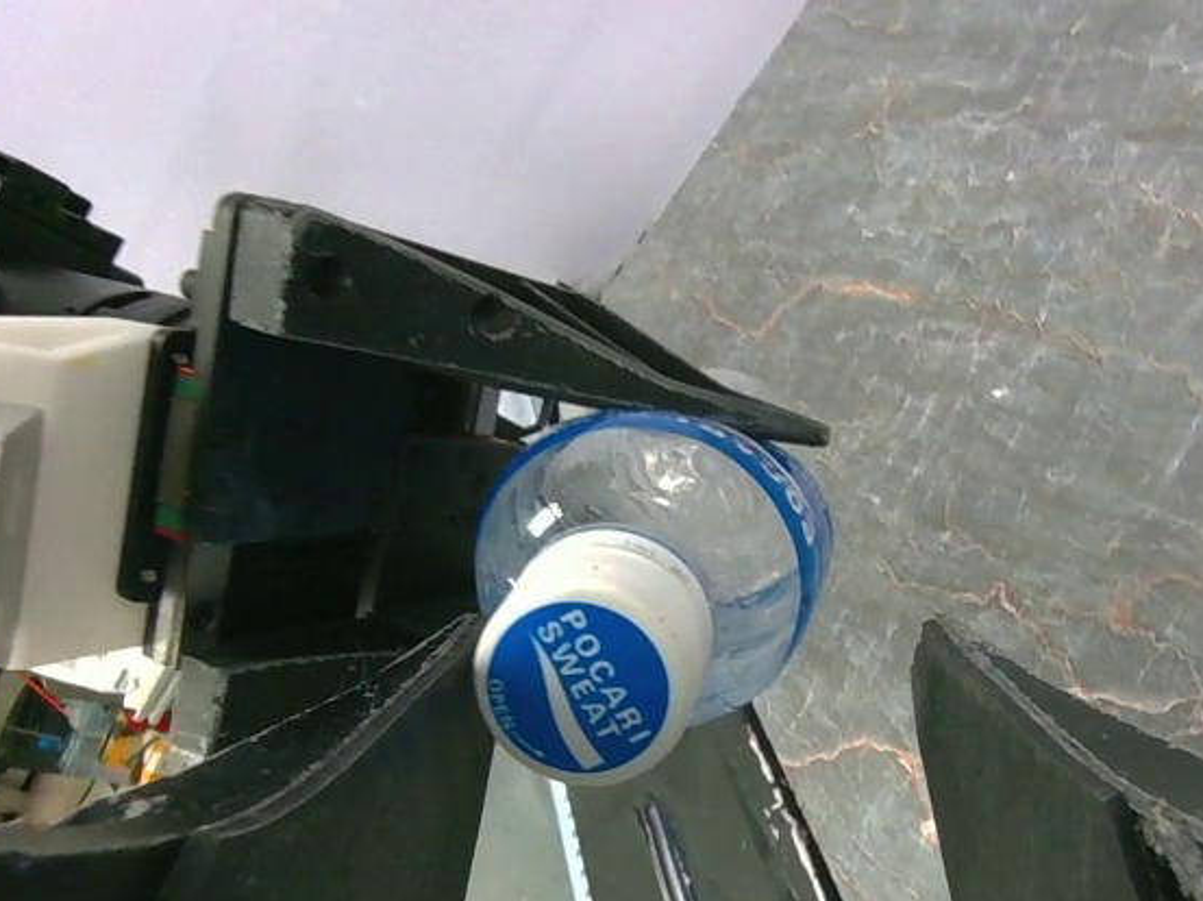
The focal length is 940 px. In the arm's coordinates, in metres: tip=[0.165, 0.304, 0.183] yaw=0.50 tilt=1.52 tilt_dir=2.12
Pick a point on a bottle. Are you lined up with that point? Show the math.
Bottle: at (627, 545)
Going straight down, the gripper lands at: (1186, 844)
Offset right in the picture ≈ 0.007 m (as if seen from straight overhead; perspective puts the point's pixel left of the landing spot)
Offset up in the picture ≈ 0.004 m
Picture right, in the arm's axes = (cos(yaw), sin(yaw)) = (cos(0.50), sin(0.50)) = (0.878, 0.479)
Picture up, in the arm's axes = (-sin(yaw), cos(yaw)) = (-0.479, 0.878)
Move = offset right × picture right + offset up × picture up = 0.007 × (0.878, 0.479) + 0.004 × (-0.479, 0.878) = (0.004, 0.007) m
Target = tip + move = (0.165, 0.304) + (0.004, 0.007) = (0.169, 0.311) m
Distance to move = √(0.004² + 0.007²) = 0.008 m
Lined up (within 0.02 m)? 0.008 < 0.02, so yes
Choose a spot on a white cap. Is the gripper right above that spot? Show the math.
White cap: at (594, 643)
Going straight down, the gripper lands at: (1186, 844)
Offset right in the picture ≈ 0.008 m (as if seen from straight overhead; perspective puts the point's pixel left of the landing spot)
Offset up in the picture ≈ -0.015 m (as if seen from straight overhead; perspective puts the point's pixel above the landing spot)
Picture right, in the arm's axes = (cos(yaw), sin(yaw)) = (cos(0.50), sin(0.50)) = (0.878, 0.479)
Picture up, in the arm's axes = (-sin(yaw), cos(yaw)) = (-0.479, 0.878)
Move = offset right × picture right + offset up × picture up = 0.008 × (0.878, 0.479) + (-0.015) × (-0.479, 0.878) = (0.014, -0.009) m
Target = tip + move = (0.165, 0.304) + (0.014, -0.009) = (0.179, 0.295) m
Distance to move = √(0.014² + (-0.009)²) = 0.017 m
Lined up (within 0.02 m)? 0.017 < 0.02, so yes
